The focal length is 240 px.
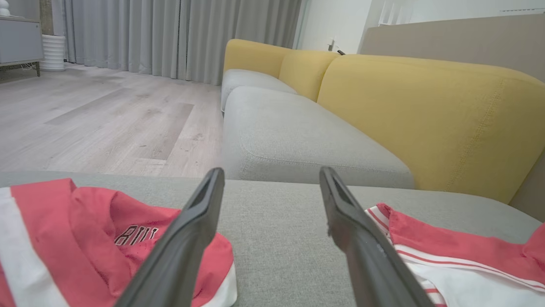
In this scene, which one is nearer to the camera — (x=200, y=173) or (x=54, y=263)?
(x=54, y=263)

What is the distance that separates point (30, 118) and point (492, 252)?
194.9cm

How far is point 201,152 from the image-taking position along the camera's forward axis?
1.313m

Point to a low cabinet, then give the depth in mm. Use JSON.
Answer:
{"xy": [15, 39], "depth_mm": 1776}

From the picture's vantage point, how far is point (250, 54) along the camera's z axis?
2.716m

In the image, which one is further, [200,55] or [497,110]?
[200,55]

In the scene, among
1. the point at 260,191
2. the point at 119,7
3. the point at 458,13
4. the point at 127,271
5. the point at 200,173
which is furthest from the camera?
the point at 119,7

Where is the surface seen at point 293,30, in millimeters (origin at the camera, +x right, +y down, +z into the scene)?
(297, -1735, 3384)

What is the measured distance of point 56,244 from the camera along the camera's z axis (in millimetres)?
153

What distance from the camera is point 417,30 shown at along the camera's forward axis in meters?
1.261

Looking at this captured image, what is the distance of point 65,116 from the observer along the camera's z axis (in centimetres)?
140.6

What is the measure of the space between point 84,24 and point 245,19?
2004 millimetres

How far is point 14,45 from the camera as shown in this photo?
177.4 cm

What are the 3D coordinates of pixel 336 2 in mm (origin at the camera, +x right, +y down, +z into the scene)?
(593, -1387, 2189)

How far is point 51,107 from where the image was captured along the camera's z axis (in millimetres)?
1500

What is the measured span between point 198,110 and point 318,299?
2.027 m

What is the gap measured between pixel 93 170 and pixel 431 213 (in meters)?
1.160

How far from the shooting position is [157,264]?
0.196 feet
